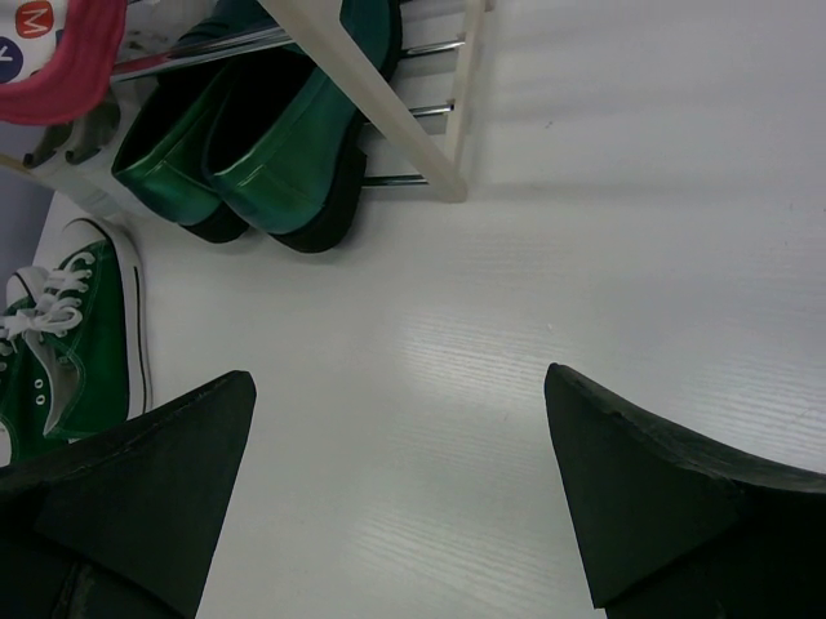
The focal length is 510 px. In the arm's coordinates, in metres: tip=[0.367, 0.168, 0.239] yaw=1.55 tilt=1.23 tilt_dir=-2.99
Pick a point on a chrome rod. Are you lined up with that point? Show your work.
Chrome rod: at (405, 179)
Spot straight below the gripper: (553, 431)
Error right in the picture ≈ -0.096 m
Error up in the picture ≈ 0.204 m
Picture right, in the arm's axes = (cos(yaw), sin(yaw)) = (cos(1.55), sin(1.55)) = (0.021, 1.000)
Picture up, in the arm's axes = (-sin(yaw), cos(yaw)) = (-1.000, 0.021)
Move = error right · picture right + error up · picture up = -0.096 · (0.021, 1.000) + 0.204 · (-1.000, 0.021) = (-0.206, -0.092) m
Target = tip + move = (0.367, 0.168) + (-0.206, -0.092) = (0.161, 0.076) m
Length of the move = √((-0.206)² + (-0.092)²) = 0.226 m
Lined up (within 0.02 m)? 0.226 ≥ 0.02, so no
